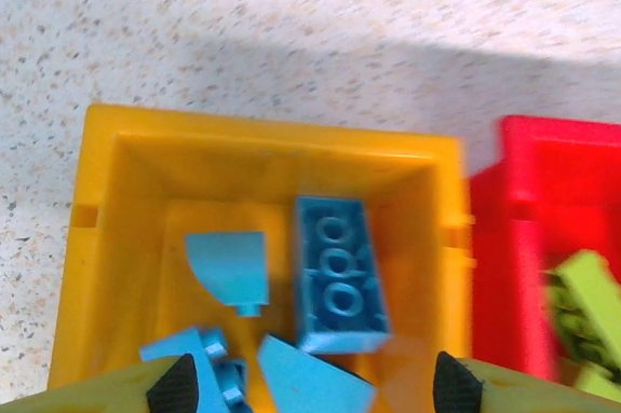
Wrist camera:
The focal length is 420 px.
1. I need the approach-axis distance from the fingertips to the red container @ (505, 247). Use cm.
The red container @ (505, 247): 5.7 cm.
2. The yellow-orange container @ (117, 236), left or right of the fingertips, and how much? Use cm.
Roughly 6.2 cm to the left for the yellow-orange container @ (117, 236).
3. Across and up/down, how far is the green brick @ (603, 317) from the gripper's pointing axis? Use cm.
In gripper coordinates, pointing the fingers straight at the green brick @ (603, 317) calls for a shift of 12.7 cm to the right and 4.8 cm down.
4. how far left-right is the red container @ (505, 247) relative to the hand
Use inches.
Looks like 2.5 in to the right.
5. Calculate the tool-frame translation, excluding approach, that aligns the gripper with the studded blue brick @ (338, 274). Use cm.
To line the gripper up with the studded blue brick @ (338, 274) in its own frame, it should move 0.8 cm to the right and 2.1 cm down.
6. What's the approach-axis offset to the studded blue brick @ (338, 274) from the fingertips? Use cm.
Roughly 7.3 cm ahead of the tips.
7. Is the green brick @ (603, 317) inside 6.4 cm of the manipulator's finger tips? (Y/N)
N
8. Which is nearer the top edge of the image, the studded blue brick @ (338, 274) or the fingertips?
The studded blue brick @ (338, 274) is closer to the top edge than the fingertips.
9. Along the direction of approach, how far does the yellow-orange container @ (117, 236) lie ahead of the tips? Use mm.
Close to 46 mm.
